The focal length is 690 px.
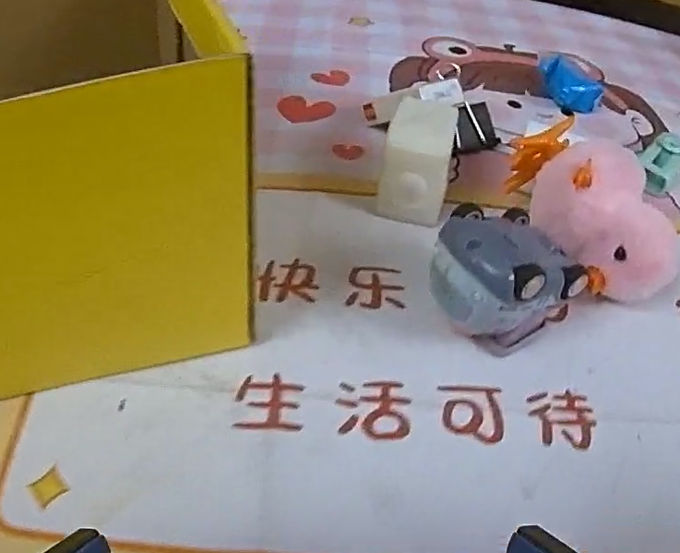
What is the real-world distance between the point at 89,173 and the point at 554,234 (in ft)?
0.620

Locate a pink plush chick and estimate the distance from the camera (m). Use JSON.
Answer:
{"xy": [608, 214], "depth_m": 0.275}

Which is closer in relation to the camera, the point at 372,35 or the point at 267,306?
the point at 267,306

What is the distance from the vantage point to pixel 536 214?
0.958 feet

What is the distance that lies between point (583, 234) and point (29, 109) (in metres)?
0.216

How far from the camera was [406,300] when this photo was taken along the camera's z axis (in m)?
0.284

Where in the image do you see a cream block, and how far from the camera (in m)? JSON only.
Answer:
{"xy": [414, 168], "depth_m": 0.304}

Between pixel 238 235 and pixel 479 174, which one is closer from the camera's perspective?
pixel 238 235

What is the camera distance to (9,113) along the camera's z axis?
0.162 m

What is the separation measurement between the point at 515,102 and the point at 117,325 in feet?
1.020

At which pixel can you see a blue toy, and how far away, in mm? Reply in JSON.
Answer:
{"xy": [571, 80], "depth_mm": 425}

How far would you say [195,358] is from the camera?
252mm

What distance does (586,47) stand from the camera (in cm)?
53.5

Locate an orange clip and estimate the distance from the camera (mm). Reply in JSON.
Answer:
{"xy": [539, 154], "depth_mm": 313}

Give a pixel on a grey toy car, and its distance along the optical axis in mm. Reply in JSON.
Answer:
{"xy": [497, 279], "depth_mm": 232}

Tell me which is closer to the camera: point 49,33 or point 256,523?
point 256,523

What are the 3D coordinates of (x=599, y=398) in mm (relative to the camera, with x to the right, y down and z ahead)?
(102, 45, 255)

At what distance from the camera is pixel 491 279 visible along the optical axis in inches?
9.17

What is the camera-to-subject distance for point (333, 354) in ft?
0.852

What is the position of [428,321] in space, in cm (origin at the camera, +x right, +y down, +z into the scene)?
(3.6, 1.8, 27.7)

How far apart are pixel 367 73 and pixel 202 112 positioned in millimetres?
279

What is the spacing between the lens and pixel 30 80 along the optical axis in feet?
1.170
